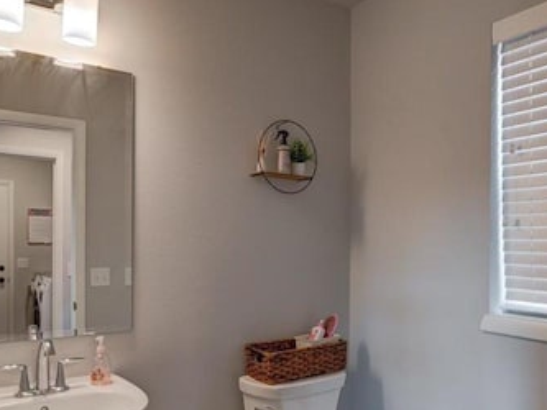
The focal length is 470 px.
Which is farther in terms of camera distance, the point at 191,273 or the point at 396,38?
the point at 396,38

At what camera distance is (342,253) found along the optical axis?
2.27 metres

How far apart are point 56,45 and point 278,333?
1.40 metres

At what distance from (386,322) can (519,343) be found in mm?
593

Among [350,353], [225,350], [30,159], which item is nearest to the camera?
[30,159]

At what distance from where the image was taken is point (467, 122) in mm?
1828

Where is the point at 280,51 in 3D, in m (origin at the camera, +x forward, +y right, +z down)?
(2.16, 0.02, -0.67)

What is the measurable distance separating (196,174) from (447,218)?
101 cm

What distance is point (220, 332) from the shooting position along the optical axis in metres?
1.86

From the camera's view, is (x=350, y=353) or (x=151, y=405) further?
(x=350, y=353)

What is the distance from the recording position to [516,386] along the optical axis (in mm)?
1573

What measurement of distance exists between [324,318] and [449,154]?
898 millimetres

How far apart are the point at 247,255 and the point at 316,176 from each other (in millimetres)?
526

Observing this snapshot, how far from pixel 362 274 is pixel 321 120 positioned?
2.49 ft

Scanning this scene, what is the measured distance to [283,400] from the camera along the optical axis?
66.7 inches

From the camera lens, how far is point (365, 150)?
2261 mm

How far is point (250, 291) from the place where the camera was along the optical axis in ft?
6.43

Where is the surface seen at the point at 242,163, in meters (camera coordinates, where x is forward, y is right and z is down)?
(1.99, -0.14, -0.17)

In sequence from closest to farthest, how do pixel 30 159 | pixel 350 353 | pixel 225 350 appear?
pixel 30 159, pixel 225 350, pixel 350 353

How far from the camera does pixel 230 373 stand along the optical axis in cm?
186

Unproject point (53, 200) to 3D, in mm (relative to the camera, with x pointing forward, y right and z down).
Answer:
(1582, -760, -10)

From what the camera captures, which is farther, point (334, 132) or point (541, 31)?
point (334, 132)

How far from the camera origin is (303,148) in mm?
2125
